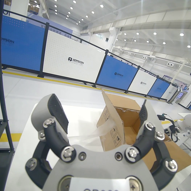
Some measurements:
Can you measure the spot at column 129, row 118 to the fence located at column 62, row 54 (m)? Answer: Around 2.199 m
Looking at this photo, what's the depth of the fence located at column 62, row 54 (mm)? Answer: Around 2130 mm
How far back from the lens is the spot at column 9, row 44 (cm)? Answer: Around 171.8 cm
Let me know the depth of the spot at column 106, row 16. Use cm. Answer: Around 654.6 cm
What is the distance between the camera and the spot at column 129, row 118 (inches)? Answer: Around 23.0 in
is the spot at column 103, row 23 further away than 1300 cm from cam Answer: Nope
